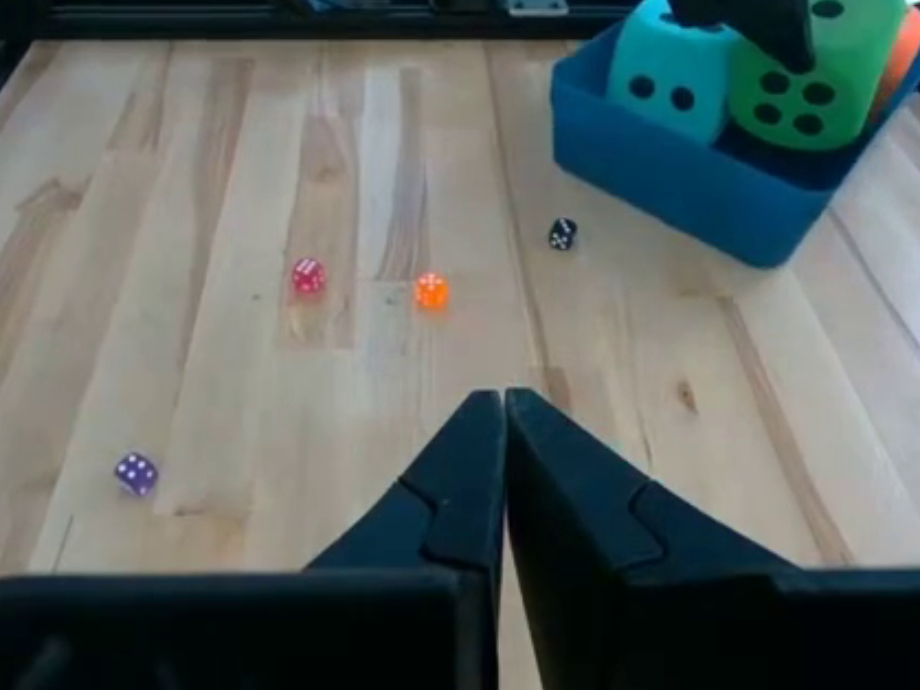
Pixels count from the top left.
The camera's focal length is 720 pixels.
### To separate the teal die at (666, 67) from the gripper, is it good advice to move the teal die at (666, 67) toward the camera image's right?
yes

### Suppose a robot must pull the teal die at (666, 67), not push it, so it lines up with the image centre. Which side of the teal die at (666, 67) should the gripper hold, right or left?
left

